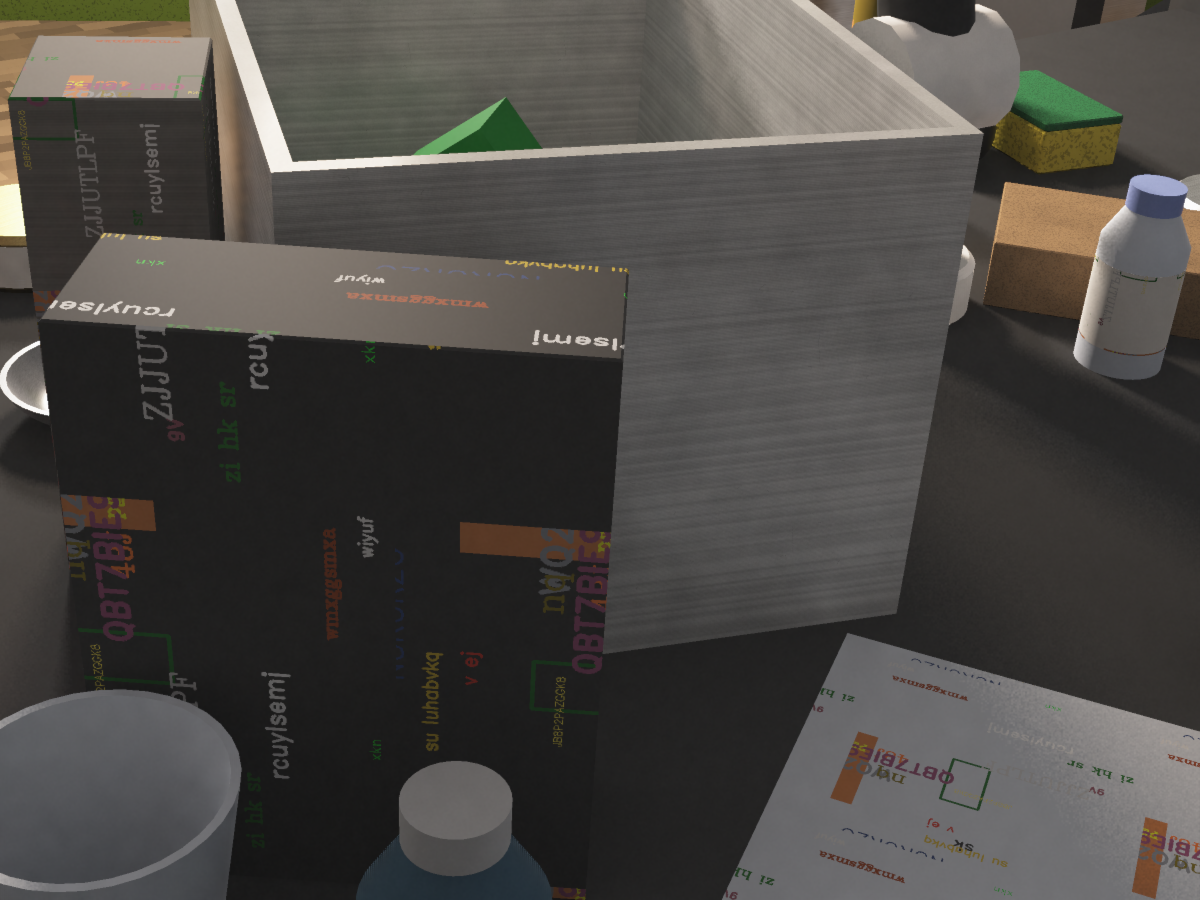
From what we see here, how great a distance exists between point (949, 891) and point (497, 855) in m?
0.22

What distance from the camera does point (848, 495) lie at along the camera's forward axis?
0.69 metres

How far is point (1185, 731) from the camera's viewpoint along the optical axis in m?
0.67

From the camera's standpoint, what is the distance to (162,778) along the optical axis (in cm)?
53.4

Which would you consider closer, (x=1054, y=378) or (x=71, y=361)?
(x=71, y=361)

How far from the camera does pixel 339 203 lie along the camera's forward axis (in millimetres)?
562

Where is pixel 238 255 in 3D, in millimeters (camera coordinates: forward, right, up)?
(514, -111, 60)

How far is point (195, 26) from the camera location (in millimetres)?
854

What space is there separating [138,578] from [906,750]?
12.06 inches

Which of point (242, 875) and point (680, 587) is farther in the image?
point (680, 587)

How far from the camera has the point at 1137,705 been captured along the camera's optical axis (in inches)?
27.05

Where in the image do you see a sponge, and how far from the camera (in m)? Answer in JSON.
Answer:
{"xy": [1057, 127], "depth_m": 1.179}

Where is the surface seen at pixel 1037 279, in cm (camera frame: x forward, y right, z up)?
(98.8, 25.8, 10.0)

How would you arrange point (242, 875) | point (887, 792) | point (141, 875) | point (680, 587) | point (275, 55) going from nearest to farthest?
point (141, 875) → point (242, 875) → point (887, 792) → point (680, 587) → point (275, 55)

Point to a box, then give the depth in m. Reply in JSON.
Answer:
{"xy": [347, 523], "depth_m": 0.501}

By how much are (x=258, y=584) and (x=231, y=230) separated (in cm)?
28.2

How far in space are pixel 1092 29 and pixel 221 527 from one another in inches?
48.11

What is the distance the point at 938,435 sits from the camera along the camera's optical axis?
86.8 centimetres

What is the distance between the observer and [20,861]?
524 mm
